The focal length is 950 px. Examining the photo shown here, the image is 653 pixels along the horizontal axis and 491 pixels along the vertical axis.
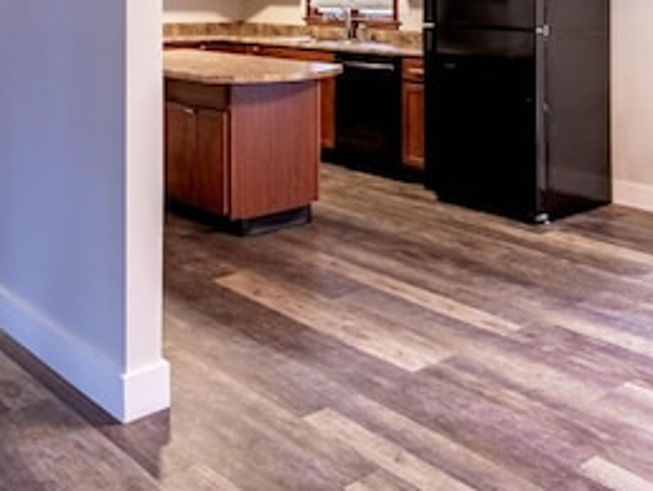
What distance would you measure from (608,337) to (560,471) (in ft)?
3.56

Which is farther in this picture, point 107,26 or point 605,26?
point 605,26

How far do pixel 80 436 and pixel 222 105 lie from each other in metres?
2.43

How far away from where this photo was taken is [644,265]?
4.38 meters

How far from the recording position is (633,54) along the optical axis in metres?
5.38

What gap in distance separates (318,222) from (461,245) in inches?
34.5

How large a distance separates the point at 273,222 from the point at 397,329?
1.68 meters

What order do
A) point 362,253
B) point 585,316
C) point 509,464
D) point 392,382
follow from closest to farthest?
point 509,464, point 392,382, point 585,316, point 362,253

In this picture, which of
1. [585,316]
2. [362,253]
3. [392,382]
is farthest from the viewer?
[362,253]

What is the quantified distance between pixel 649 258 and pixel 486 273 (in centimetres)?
85

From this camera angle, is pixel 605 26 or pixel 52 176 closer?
pixel 52 176

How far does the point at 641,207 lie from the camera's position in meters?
5.49

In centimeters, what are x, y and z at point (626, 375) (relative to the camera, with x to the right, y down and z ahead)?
(99, 42, 314)

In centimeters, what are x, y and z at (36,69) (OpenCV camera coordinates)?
(-97, -59, 320)

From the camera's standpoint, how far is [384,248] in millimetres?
4740

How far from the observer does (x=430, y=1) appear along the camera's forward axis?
222 inches

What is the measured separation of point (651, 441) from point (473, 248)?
2.14m

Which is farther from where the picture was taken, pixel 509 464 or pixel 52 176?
pixel 52 176

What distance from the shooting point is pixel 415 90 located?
6.18 metres

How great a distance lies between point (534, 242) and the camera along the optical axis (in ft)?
15.8

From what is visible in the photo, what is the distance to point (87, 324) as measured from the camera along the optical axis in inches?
120

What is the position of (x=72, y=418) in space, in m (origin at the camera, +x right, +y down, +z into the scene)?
(-0.75, 0.50, 2.87)

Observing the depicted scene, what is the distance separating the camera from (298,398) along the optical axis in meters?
2.98
